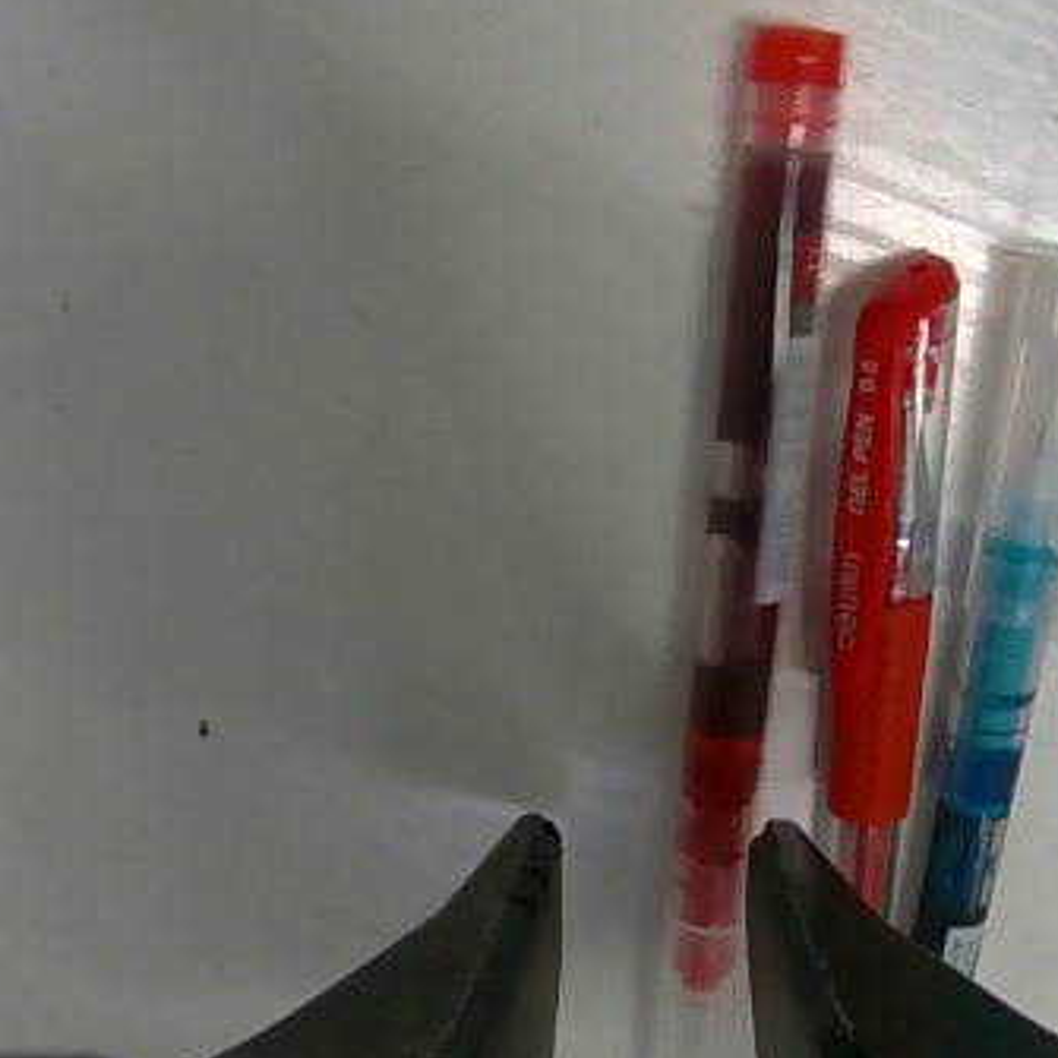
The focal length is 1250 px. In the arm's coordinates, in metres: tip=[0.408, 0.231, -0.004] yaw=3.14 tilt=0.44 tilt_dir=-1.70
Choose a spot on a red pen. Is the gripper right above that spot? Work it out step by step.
Red pen: pixel (901, 358)
Where the gripper would land: (649, 806)
Gap right in the picture ≈ 0.026 m
Gap up in the picture ≈ 0.057 m
Picture right, in the arm's axes = (cos(yaw), sin(yaw)) = (cos(3.14), sin(3.14)) = (-1.000, 0.002)
Picture up, in the arm's axes = (-sin(yaw), cos(yaw)) = (-0.002, -1.000)
Move = gap right × picture right + gap up × picture up = 0.026 × (-1.000, 0.002) + 0.057 × (-0.002, -1.000) = (-0.026, -0.057) m
Target = tip + move = (0.408, 0.231) + (-0.026, -0.057) = (0.382, 0.174) m
Length of the move = √((-0.026)² + (-0.057)²) = 0.063 m
Lined up (within 0.02 m)? 0.063 ≥ 0.02, so no
